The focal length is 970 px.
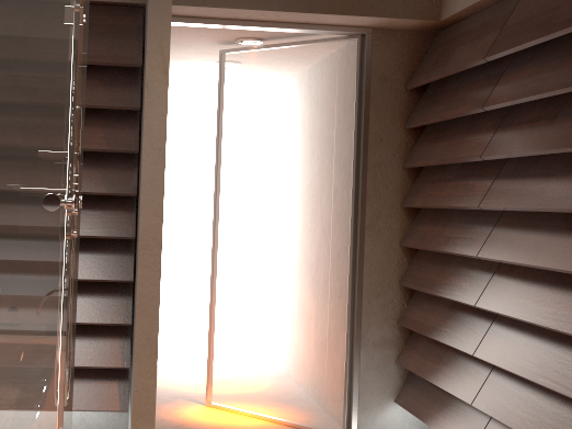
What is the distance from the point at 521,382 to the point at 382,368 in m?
1.26

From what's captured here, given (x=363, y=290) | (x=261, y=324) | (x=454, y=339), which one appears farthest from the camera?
(x=261, y=324)

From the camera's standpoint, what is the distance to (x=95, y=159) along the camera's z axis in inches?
168

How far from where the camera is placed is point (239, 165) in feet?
17.2

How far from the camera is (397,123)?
4770 millimetres

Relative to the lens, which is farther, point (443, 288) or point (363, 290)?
point (363, 290)

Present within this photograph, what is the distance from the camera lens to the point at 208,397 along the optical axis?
537cm

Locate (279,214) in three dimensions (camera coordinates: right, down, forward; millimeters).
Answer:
(-33, 0, 5070)

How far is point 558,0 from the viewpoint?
3386mm

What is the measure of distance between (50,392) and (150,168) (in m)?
1.85

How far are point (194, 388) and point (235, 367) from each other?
692mm

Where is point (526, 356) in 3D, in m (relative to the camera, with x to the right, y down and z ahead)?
(0.82, 0.48, 3.44)

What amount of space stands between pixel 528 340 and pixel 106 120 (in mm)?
2002

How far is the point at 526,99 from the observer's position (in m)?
3.43

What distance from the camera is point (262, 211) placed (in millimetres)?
5146

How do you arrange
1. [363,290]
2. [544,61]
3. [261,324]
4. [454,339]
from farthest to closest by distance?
[261,324], [363,290], [454,339], [544,61]

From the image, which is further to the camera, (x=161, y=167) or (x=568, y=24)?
(x=161, y=167)

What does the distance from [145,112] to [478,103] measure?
1.35 meters

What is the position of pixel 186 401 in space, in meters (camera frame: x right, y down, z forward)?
(-0.56, 1.05, 5.48)

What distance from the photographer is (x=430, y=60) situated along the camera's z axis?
4.62m

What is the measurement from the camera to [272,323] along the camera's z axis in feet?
16.7

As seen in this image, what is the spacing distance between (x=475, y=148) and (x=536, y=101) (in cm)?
38

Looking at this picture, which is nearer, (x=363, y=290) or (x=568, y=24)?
(x=568, y=24)
